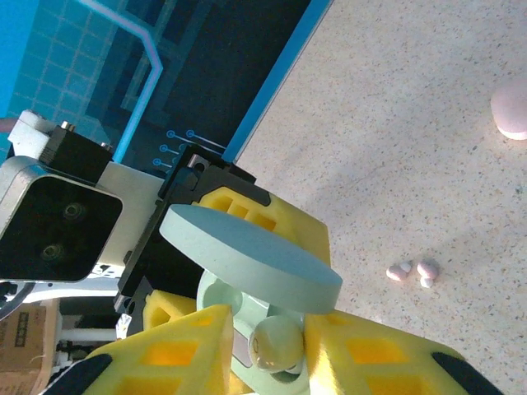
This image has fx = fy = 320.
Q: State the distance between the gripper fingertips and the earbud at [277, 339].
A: The earbud at [277, 339] sits 7 mm from the gripper's fingertips.
